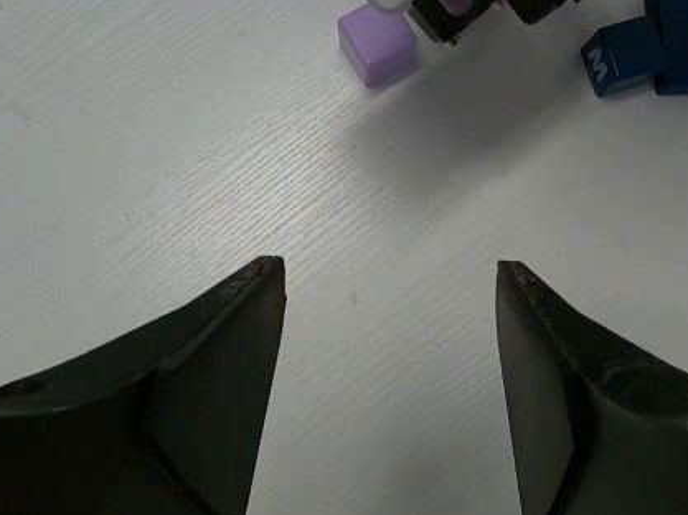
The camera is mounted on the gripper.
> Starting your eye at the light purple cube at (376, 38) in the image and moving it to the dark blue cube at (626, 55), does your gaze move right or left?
right
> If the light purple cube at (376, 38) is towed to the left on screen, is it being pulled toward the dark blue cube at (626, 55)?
no
